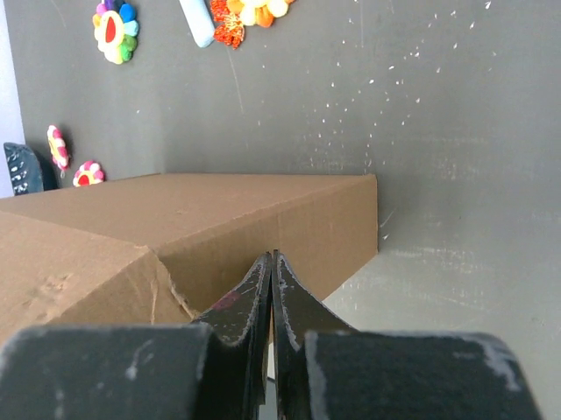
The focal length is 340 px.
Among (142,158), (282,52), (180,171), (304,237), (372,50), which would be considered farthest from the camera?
(142,158)

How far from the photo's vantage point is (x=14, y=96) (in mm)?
664

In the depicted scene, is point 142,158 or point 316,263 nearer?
point 316,263

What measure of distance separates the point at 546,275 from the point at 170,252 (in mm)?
209

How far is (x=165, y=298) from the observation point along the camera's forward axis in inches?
4.63

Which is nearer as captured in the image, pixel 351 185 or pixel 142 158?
pixel 351 185

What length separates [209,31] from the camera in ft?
1.04

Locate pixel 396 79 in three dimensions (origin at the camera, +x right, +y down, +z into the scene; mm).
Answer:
(79, -91, 231)

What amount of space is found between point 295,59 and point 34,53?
546 mm

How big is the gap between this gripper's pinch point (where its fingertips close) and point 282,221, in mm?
23

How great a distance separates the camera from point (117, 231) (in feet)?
0.45

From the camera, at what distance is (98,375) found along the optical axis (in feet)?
0.10

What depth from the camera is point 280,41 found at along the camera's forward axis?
281mm

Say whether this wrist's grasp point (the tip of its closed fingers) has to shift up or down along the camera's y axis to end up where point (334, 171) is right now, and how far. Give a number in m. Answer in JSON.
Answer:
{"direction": "up", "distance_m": 0.053}

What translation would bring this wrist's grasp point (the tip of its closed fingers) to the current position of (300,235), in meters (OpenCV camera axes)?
(0.014, -0.008, 0.028)

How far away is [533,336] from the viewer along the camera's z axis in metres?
0.20

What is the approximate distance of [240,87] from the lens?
1.032ft

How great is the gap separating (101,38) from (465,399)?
1.641ft

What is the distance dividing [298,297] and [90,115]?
51.0cm

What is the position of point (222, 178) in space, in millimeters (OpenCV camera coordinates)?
(-51, -31, 303)

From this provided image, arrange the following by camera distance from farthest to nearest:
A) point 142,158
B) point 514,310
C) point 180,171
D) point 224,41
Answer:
1. point 142,158
2. point 180,171
3. point 224,41
4. point 514,310

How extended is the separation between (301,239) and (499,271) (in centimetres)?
13.1

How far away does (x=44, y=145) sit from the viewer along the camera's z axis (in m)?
0.60

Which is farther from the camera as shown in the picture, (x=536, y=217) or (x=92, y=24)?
(x=92, y=24)

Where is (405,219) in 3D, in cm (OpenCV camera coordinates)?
(8.8, 0.4, 24.1)

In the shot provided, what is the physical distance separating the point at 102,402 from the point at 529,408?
3.7 centimetres

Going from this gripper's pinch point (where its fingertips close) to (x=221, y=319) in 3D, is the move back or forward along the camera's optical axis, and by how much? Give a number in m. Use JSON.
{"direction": "back", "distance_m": 0.069}
